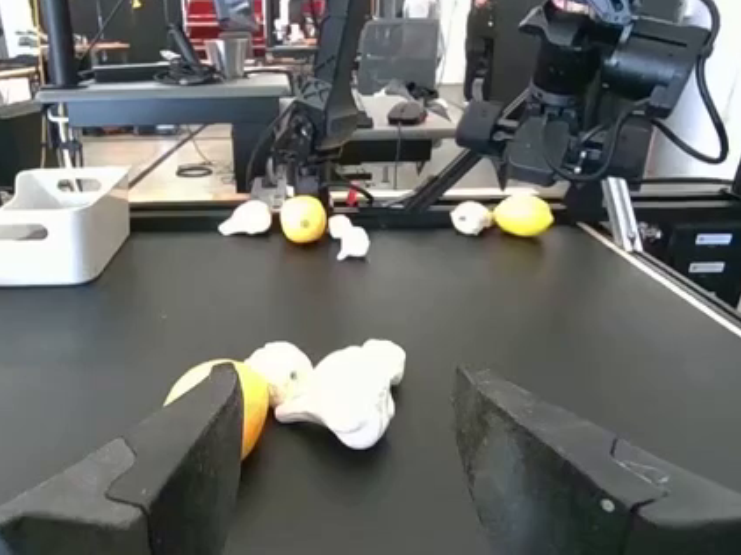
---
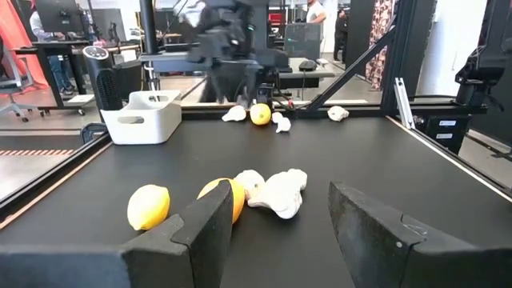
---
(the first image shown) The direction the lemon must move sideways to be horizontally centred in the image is left.
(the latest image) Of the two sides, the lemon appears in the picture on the left.
